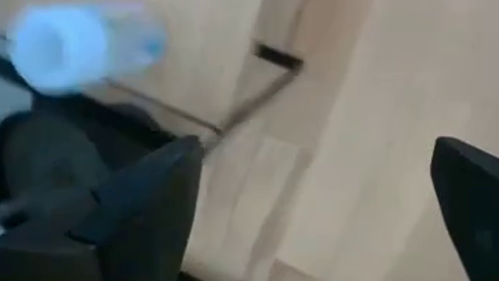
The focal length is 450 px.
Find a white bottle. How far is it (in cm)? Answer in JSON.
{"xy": [80, 44], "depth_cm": 16.7}
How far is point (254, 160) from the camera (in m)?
0.380
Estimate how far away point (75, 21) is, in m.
0.167
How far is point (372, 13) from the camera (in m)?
0.329
